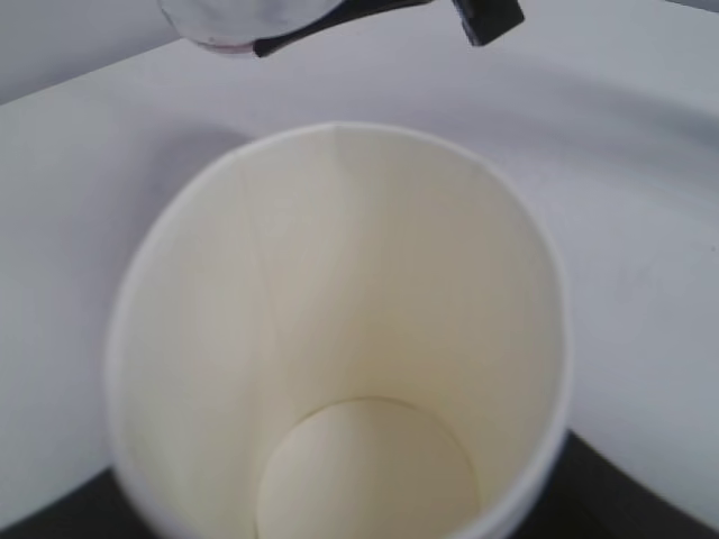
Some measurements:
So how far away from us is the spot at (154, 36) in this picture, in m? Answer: 0.460 m from the camera.
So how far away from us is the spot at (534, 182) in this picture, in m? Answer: 0.330 m from the camera.
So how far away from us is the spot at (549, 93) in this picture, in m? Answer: 0.407 m from the camera.
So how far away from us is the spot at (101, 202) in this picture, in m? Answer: 0.311 m from the camera.
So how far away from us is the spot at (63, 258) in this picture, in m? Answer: 0.279 m from the camera.
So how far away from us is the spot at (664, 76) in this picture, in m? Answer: 0.434 m from the camera.
